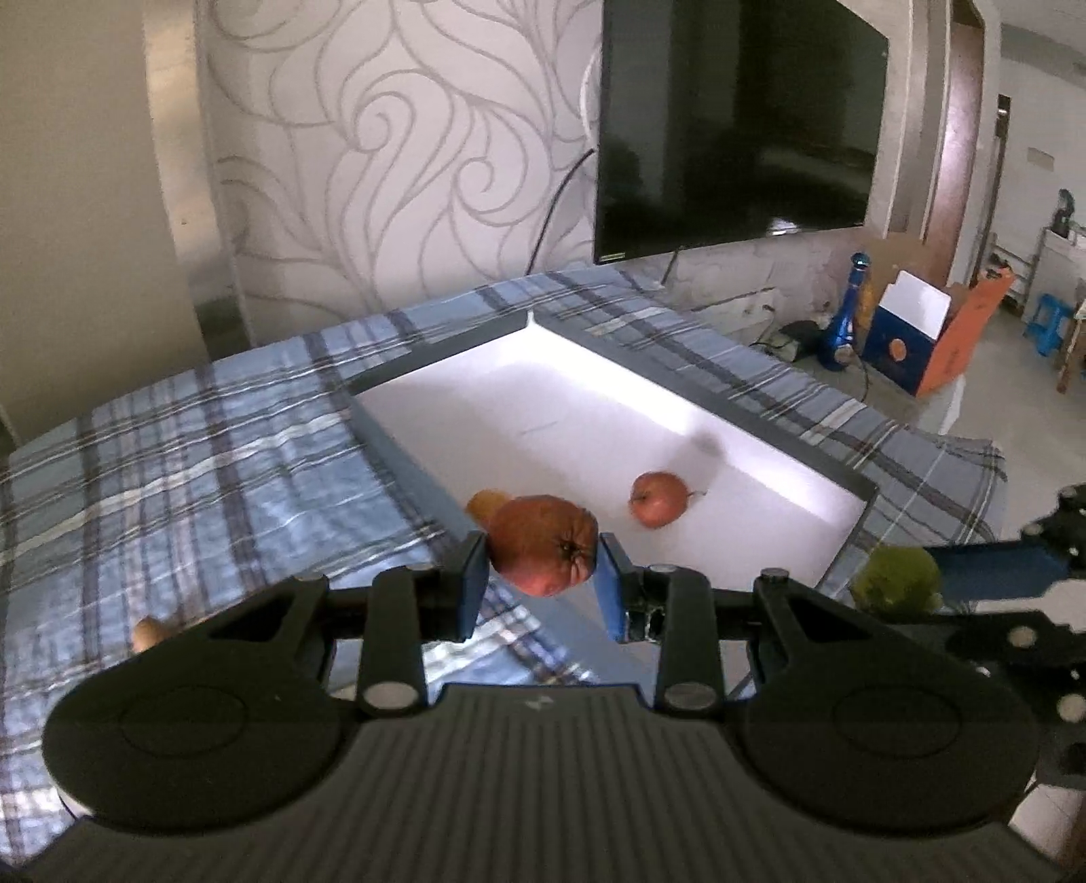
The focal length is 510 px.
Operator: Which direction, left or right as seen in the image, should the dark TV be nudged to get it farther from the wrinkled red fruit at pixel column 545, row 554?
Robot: right
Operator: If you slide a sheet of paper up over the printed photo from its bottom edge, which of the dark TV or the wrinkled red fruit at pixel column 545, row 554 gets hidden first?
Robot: the wrinkled red fruit
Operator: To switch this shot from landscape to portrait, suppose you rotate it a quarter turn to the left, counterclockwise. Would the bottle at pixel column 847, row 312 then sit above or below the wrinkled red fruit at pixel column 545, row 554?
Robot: above
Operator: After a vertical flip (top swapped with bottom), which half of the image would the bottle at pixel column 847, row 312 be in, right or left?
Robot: right
